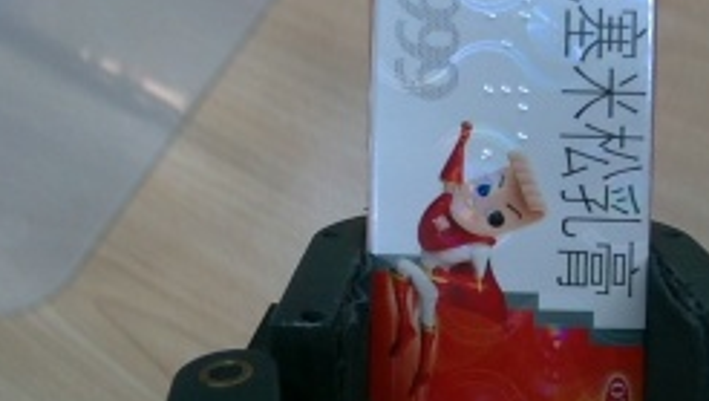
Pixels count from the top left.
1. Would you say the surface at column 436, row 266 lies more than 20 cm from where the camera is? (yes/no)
No.
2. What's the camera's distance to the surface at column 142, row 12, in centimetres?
25.3 cm.
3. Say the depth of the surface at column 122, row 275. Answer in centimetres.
22.0 cm.
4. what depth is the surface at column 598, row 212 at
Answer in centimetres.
8.4 cm.
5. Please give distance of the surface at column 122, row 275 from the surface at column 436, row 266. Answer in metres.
0.160 m.
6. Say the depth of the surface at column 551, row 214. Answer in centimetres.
8.5 cm.
